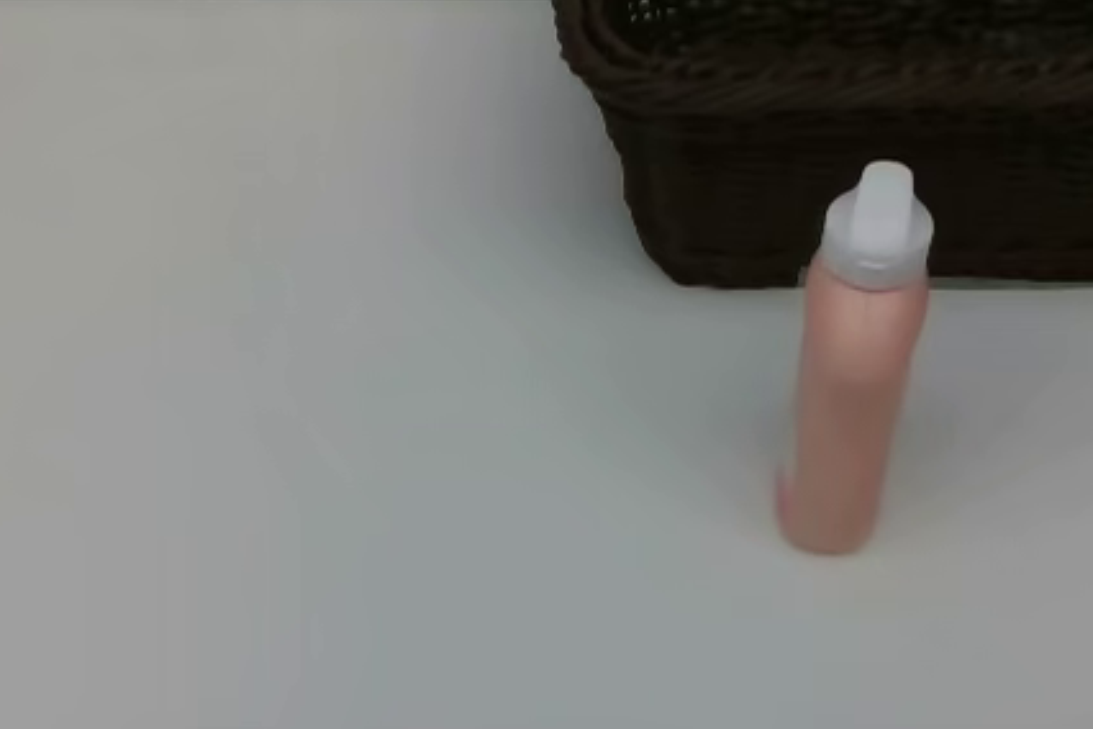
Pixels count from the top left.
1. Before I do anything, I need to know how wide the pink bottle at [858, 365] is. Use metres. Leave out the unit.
0.028
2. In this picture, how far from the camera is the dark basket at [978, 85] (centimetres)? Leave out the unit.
45.9
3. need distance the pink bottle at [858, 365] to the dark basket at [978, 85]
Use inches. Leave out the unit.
4.4
